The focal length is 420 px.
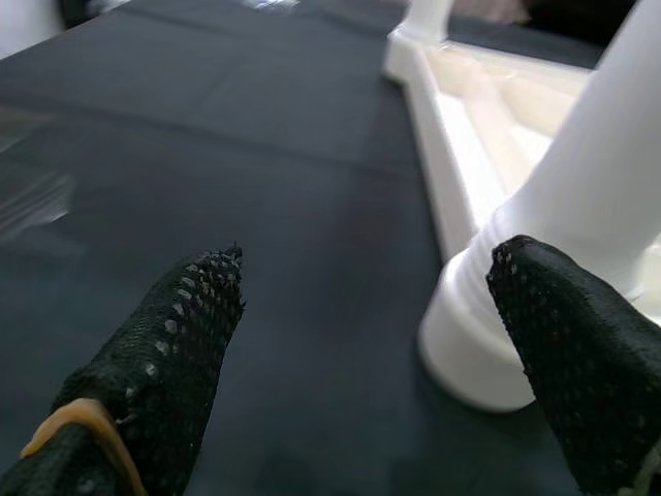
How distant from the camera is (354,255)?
10.24 inches

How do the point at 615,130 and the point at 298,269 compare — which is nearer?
the point at 615,130

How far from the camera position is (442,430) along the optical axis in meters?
0.179

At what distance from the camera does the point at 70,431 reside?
5.4 cm

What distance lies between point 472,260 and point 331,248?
0.375ft

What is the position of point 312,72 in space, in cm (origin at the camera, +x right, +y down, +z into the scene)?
(-2.5, -20.4, 49.9)

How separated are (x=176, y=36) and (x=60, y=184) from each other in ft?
1.072

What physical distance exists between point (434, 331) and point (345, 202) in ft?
0.461

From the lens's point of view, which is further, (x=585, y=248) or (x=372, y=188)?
(x=372, y=188)

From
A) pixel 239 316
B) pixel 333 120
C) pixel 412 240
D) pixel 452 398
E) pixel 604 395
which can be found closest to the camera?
pixel 604 395

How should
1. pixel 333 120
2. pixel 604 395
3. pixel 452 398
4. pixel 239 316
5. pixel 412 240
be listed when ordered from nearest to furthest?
pixel 604 395, pixel 239 316, pixel 452 398, pixel 412 240, pixel 333 120

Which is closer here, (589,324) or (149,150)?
(589,324)

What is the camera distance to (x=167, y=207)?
0.271 m

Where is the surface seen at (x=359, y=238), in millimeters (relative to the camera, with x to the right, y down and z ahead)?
(18, -3, 275)

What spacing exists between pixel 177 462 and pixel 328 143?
329 millimetres

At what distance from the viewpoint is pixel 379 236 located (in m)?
0.279

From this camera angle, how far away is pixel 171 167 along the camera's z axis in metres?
0.305

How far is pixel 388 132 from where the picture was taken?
407 mm

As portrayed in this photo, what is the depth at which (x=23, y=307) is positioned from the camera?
0.196 meters

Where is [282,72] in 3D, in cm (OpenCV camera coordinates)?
(-5.9, -19.7, 48.3)

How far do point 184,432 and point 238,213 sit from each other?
0.219 metres

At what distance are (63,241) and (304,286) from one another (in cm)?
13.7

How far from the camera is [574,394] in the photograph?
0.224ft
